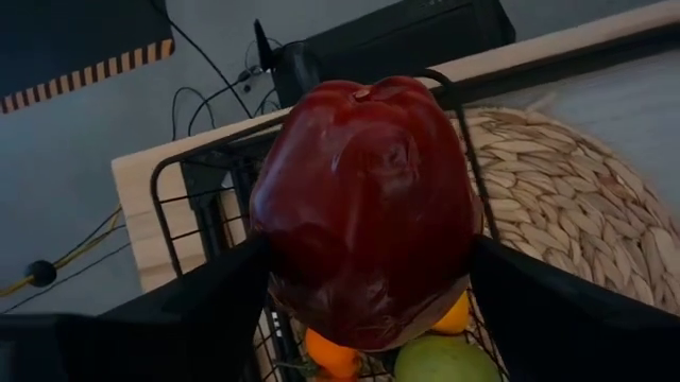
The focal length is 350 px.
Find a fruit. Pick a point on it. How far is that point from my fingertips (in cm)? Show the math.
Where the fingertips would meet: at (374, 254), depth ≈ 11.0 cm
Fruit: at (436, 359), depth ≈ 25.0 cm
Forward = object depth − fingertip depth = 25.0 − 11.0 = 14.0 cm
Right of the fingertips ≈ 5.9 cm
Down from the fingertips ≈ 10.2 cm
Total distance = √(forward² + right² + down²) = √(14.0² + 5.9² + 10.2²) = 18.3 cm
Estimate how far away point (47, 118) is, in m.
1.439
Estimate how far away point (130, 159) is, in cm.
40.8
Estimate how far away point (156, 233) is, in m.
0.408
